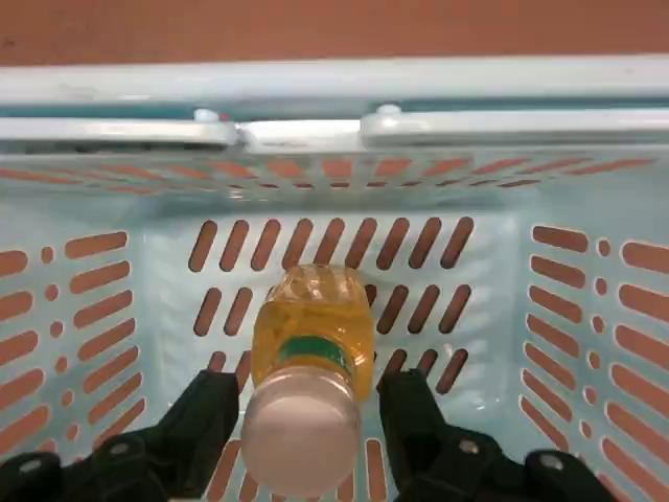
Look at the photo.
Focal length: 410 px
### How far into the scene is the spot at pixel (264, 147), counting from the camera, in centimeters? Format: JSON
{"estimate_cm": 10.8}

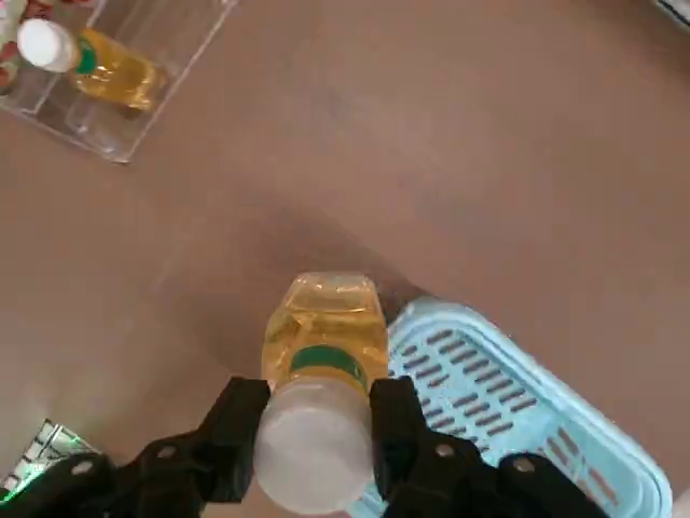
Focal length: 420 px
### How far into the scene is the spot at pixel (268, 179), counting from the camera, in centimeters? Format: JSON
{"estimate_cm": 53.9}

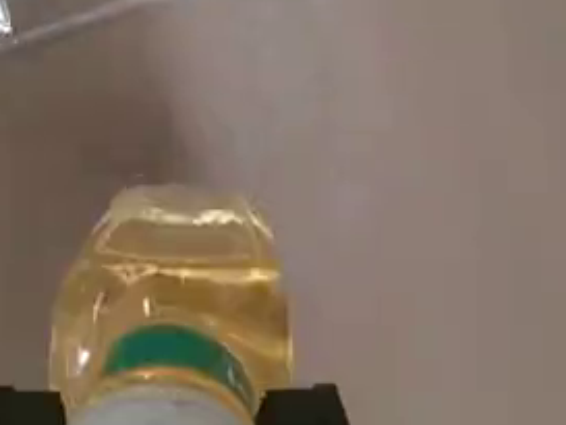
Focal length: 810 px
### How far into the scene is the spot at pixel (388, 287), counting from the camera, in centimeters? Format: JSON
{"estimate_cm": 48.6}

